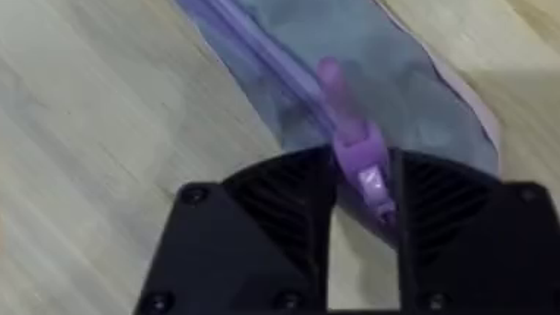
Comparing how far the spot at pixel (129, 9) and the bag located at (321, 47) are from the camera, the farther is the spot at pixel (129, 9).
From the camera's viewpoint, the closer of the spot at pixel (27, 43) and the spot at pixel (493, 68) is the spot at pixel (493, 68).
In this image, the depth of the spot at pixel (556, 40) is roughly 10.1 inches.
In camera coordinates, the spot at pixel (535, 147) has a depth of 10.5 inches.
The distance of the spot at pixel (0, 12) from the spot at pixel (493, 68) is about 11.5 inches.
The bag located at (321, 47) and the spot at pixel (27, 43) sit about 8.4 inches from each other.
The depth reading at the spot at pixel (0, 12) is 13.5 inches.
